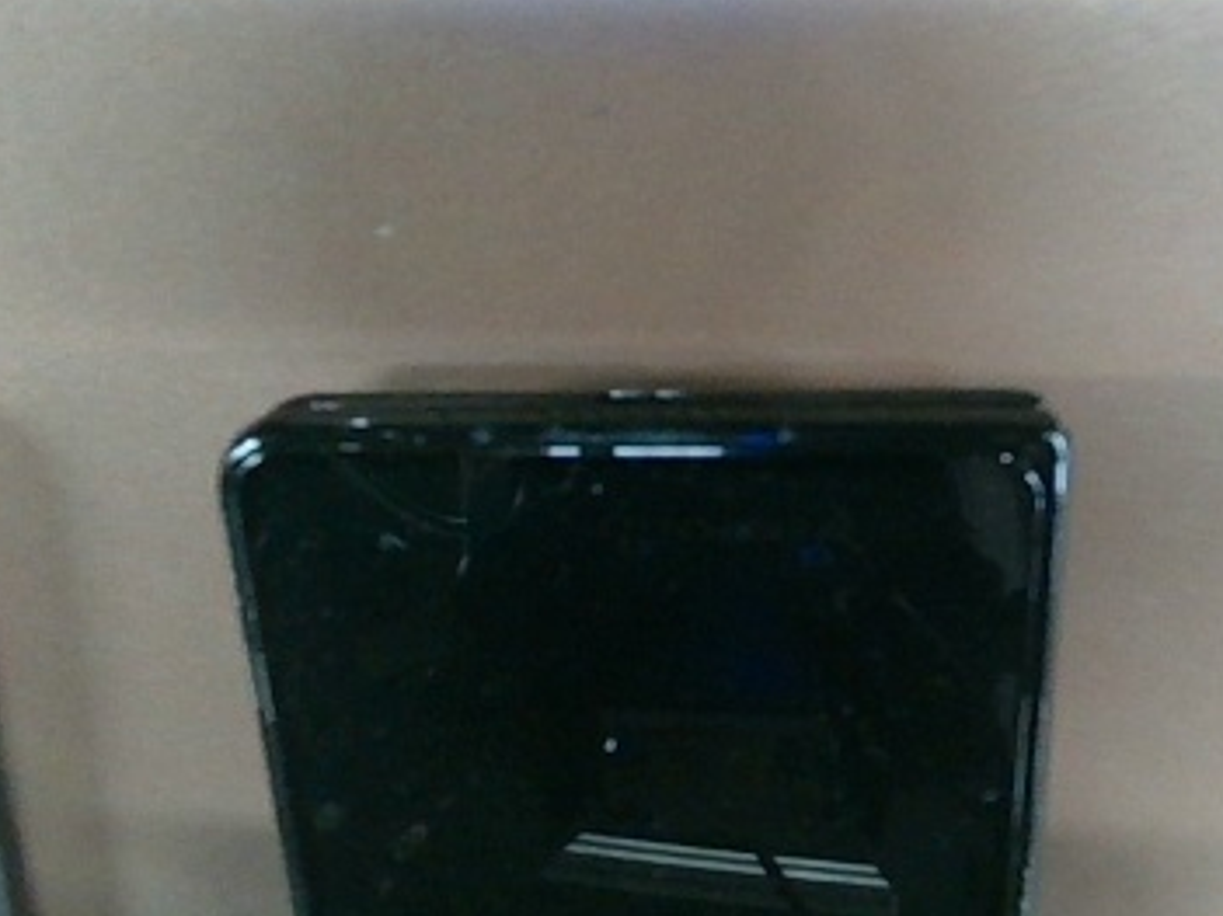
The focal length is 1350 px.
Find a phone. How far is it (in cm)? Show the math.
Position in the image: (649, 684)
Endpoints: (296, 896), (1021, 886)
Size in pixels = √((1021 − 296)² + (896 − 886)²) = 725 px
True size ≈ 7.1 cm
Distance = focal length × true size ÷ size in pixels = 1350 × 7.1 ÷ 725 = 13.2 cm
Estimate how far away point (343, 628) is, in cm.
12.2
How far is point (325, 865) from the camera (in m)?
0.132
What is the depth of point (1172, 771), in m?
0.153
